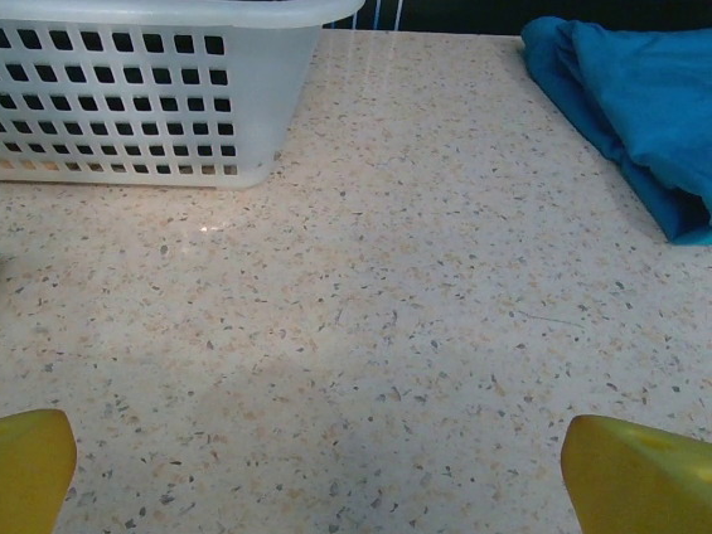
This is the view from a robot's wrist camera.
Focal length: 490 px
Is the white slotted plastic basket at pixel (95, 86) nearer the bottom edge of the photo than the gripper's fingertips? no
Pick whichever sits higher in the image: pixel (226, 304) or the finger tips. pixel (226, 304)
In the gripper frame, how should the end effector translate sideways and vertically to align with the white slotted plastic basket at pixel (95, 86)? left by 8.4 centimeters, then up by 4.8 centimeters
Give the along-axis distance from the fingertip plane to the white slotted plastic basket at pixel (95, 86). approx. 12.5 centimeters
